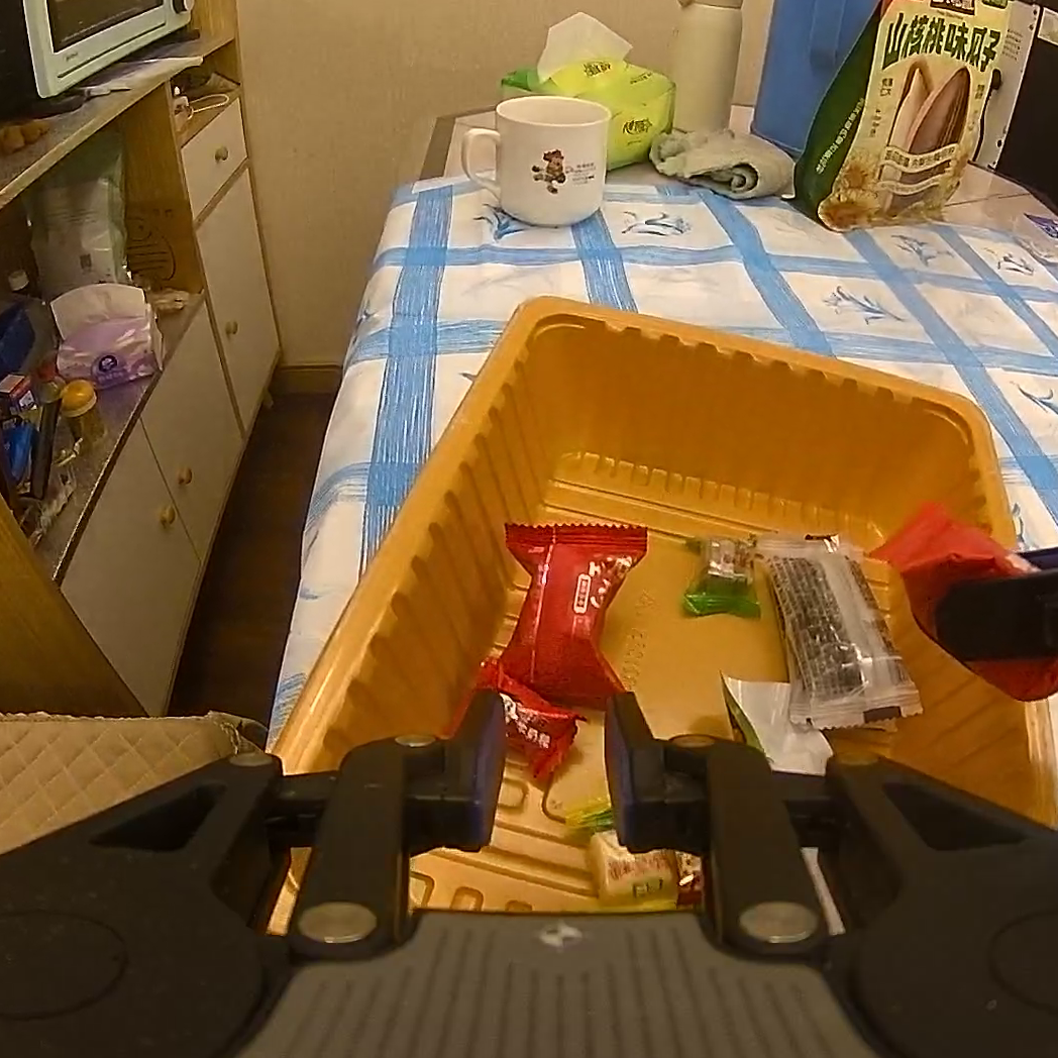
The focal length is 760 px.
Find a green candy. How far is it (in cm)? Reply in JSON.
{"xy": [719, 575], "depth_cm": 28.5}
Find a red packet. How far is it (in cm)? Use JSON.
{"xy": [574, 607], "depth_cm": 24.9}
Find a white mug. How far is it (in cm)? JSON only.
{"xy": [550, 156], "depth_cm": 47.2}
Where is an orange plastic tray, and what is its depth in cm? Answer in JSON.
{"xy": [739, 369], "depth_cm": 31.1}
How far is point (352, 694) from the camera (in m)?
0.190
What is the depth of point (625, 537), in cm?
26.7
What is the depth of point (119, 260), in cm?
89.8
